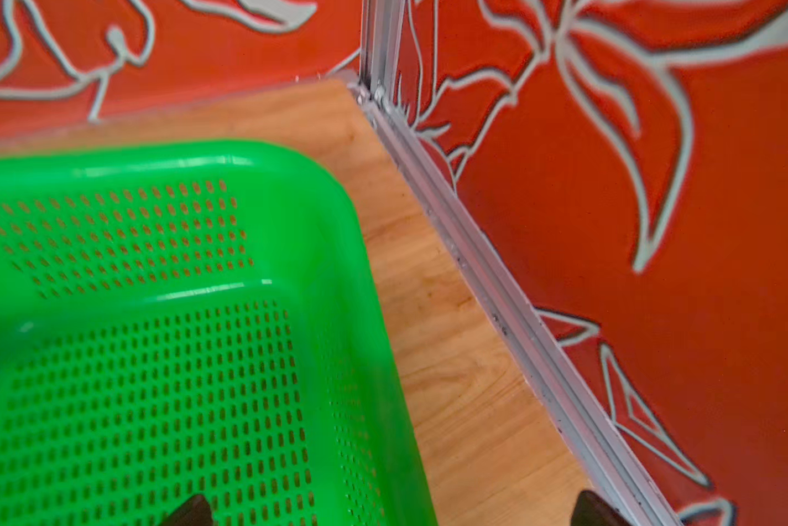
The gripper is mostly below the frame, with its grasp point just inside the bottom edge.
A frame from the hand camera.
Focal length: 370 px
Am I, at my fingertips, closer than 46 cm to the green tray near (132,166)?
yes
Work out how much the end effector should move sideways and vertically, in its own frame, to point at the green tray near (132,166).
left 15.1 cm, up 5.7 cm
